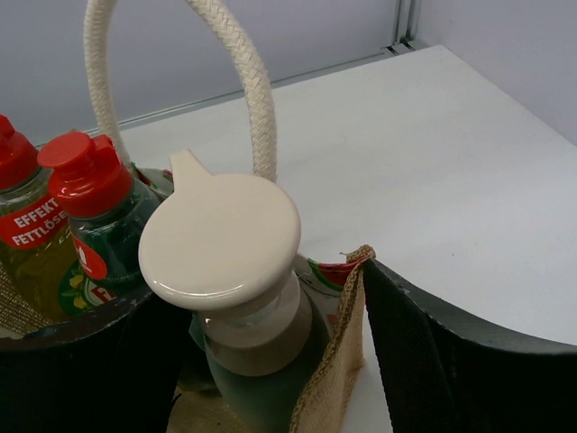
Range to pixel x=152, y=64 (millimeters)?

~536 millimeters

How far off is pixel x=557, y=236 from whoever took this picture (millimeters)?

~321 millimeters

How far off is pixel x=152, y=64 from pixel x=96, y=106 (millimeters)?

~413 millimeters

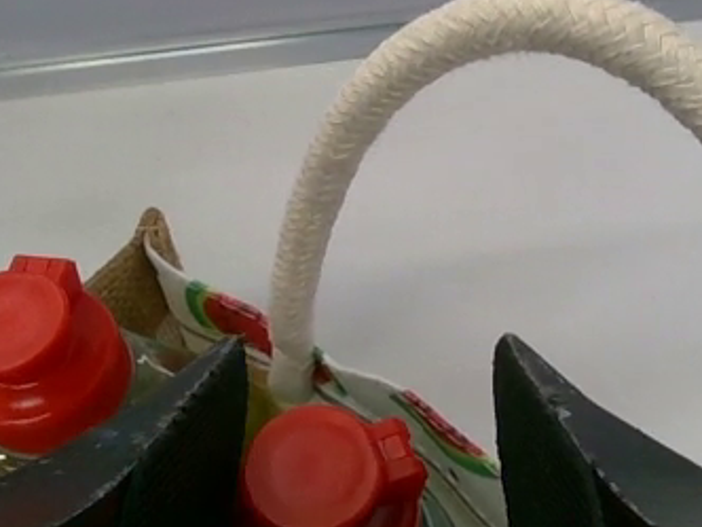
Range to pixel x=419, y=525 (millimeters)?

~133 millimeters

How far off is pixel x=698, y=244 from whoever took this picture (millimeters)?

~392 millimeters

How far off is pixel x=698, y=244 from pixel x=637, y=346 (millimeters)?

~68 millimeters

